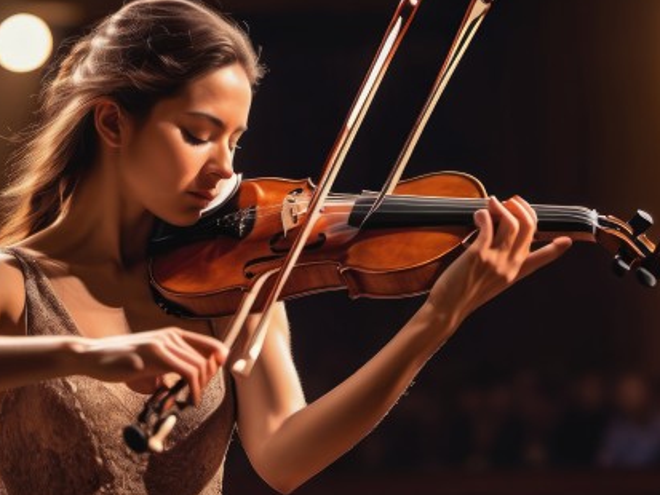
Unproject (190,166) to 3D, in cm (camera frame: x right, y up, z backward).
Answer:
(-17, 10, -310)

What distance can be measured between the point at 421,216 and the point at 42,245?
0.51m

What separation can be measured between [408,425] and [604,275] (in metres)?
3.74

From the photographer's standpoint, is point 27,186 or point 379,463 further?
point 379,463

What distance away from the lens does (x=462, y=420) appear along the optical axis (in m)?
10.8

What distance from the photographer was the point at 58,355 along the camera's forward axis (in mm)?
2563

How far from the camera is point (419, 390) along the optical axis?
460 inches

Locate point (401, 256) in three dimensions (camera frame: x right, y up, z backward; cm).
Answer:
(10, -1, -327)

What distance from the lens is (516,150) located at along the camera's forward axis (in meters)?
14.4

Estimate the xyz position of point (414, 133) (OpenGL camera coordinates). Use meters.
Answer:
(0.11, 0.15, -3.32)

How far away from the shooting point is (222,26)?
336 cm

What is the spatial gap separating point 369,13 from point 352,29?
0.42 meters

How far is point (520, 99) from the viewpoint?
1436cm

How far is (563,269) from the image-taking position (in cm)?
1457

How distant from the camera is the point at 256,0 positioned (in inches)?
530

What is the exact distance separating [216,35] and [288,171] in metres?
11.3

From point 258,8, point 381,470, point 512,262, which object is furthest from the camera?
point 258,8

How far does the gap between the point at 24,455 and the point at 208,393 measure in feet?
1.03

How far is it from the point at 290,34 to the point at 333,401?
11.4 m

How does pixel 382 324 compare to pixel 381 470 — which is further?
pixel 382 324

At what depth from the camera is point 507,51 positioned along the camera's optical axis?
46.7 ft

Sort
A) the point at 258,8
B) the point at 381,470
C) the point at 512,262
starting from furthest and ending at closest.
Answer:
1. the point at 258,8
2. the point at 381,470
3. the point at 512,262
